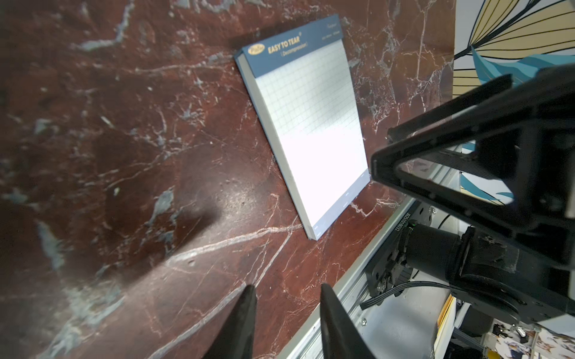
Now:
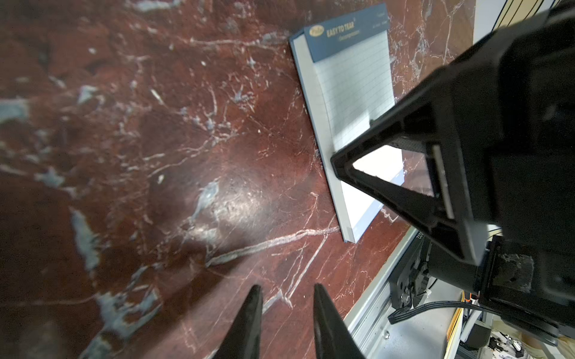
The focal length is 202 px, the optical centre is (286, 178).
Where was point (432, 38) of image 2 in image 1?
[403, 36]
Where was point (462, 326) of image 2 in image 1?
[456, 312]
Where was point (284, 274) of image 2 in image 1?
[247, 268]
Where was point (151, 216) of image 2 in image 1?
[109, 223]
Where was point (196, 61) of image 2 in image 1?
[142, 88]
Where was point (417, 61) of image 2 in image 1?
[385, 61]
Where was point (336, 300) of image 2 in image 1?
[306, 291]
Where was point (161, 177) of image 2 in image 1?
[116, 189]
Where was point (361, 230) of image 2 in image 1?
[325, 226]
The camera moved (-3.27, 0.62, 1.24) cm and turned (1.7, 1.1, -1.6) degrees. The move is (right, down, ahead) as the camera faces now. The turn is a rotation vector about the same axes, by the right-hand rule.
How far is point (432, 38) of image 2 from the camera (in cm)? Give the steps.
Same point in image 1: (403, 36)
Lens distortion: small, but non-square pixels can throw off triangulation
Depth by eye ≈ 24.1 cm
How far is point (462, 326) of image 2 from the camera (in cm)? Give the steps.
Same point in image 1: (456, 312)
Lens distortion: small, but non-square pixels can throw off triangulation
Depth by eye ≈ 62.5 cm
